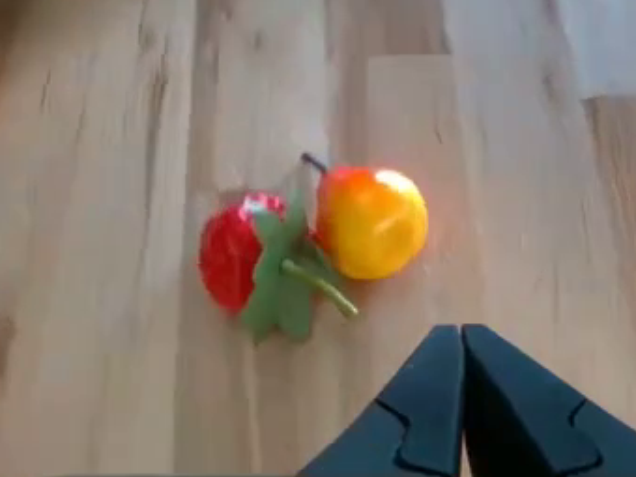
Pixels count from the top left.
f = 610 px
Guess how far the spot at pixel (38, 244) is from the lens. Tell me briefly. Close to 18.7 cm.
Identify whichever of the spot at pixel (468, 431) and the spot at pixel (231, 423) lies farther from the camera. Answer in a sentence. The spot at pixel (231, 423) is deeper.
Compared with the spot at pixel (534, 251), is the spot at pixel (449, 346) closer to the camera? Yes.
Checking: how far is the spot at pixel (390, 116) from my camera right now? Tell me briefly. About 20.0 cm from the camera.
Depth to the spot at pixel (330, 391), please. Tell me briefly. Depth: 16.7 cm.
